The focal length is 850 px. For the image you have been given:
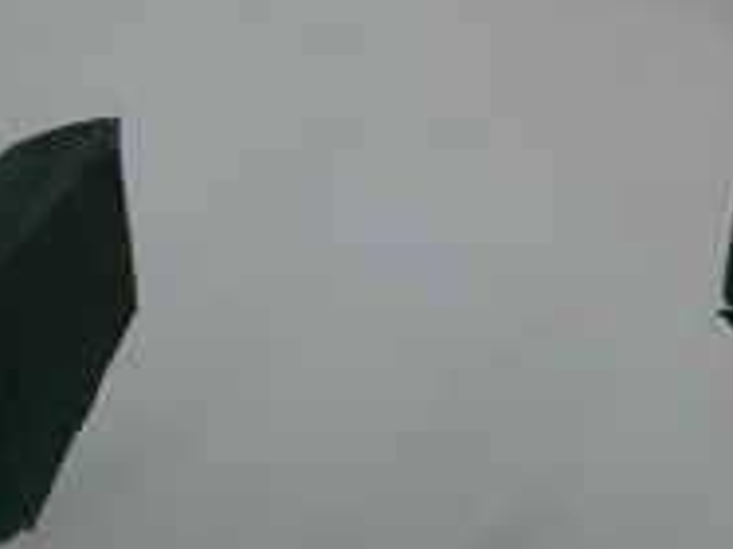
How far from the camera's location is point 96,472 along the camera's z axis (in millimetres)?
168

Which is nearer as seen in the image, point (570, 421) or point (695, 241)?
point (570, 421)

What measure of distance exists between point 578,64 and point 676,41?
44 mm

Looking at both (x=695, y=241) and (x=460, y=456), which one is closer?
(x=460, y=456)

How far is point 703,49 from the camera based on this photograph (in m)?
0.294

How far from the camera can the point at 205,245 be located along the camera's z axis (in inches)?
8.33

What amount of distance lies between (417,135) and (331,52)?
0.157ft

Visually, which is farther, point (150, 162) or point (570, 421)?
point (150, 162)

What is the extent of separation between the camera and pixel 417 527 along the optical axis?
0.549ft

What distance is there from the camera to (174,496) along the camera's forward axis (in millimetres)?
166

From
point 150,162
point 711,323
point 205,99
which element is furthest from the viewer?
point 205,99

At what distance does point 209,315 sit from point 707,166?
0.503 ft

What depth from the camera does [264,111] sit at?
0.248 metres

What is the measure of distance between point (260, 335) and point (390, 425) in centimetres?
3.6

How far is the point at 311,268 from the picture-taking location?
8.24 inches

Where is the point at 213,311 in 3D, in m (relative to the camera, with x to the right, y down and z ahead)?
(-0.035, 0.008, 0.198)

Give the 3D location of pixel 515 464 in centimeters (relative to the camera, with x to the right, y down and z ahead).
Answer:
(3.1, 3.9, 17.8)

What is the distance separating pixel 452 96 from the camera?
0.261 metres

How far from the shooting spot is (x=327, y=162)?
236 millimetres

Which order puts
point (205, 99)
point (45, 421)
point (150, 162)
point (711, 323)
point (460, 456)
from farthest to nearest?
point (205, 99) > point (150, 162) > point (711, 323) > point (460, 456) > point (45, 421)

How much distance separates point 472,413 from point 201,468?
0.058 m

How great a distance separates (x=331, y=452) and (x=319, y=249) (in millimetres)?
57

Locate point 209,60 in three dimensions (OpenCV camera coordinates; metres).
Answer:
(-0.049, -0.067, 0.263)
